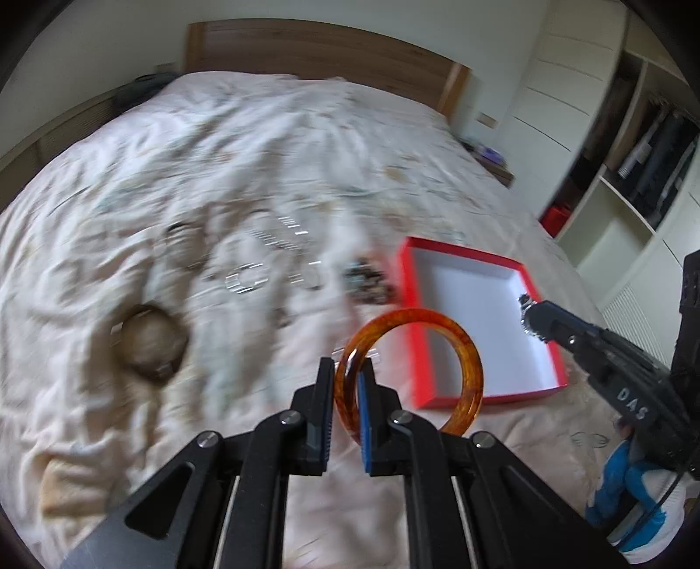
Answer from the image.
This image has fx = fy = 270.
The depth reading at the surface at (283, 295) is 27.6 cm.
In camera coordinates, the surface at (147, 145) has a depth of 43.7 cm.
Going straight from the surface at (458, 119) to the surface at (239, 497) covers 219.4 cm.
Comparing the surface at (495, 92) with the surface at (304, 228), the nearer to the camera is the surface at (304, 228).
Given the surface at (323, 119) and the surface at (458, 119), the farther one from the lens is the surface at (458, 119).
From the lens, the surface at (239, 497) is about 4.6 cm away.
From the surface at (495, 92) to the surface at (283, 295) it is 218.5 cm.
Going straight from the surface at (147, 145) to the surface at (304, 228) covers 51.1 cm.
